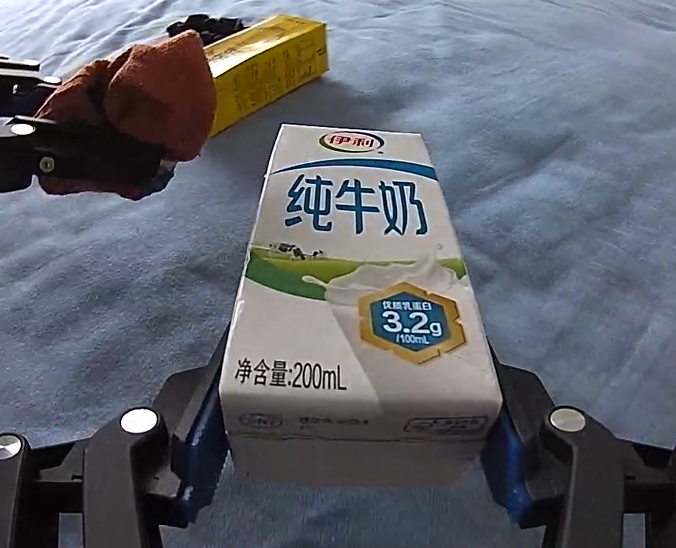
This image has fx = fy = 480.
In this picture, how far from the camera is the white milk carton at x=358, y=296? Depth: 10.1 centimeters.
What's the length of the vector from the surface at x=115, y=406 to the white milk carton at x=358, y=296? They're about 11.6 centimeters apart.
Pick the nearer of the surface at x=72, y=406 and the surface at x=417, y=400. The closer one is the surface at x=417, y=400.
Next, the distance between the surface at x=72, y=406 and the surface at x=19, y=142. Around 10.1 centimeters.
Of the surface at x=186, y=51 and the surface at x=501, y=309, which sits deeper in the scene? The surface at x=501, y=309, by depth.
